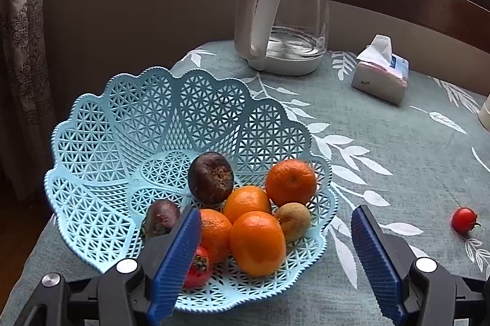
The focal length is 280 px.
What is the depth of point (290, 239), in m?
0.19
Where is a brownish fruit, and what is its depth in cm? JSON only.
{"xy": [293, 219], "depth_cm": 18.8}
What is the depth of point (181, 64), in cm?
42.4
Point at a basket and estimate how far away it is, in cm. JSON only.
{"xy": [118, 124], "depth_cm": 21.9}
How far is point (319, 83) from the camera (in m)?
0.45
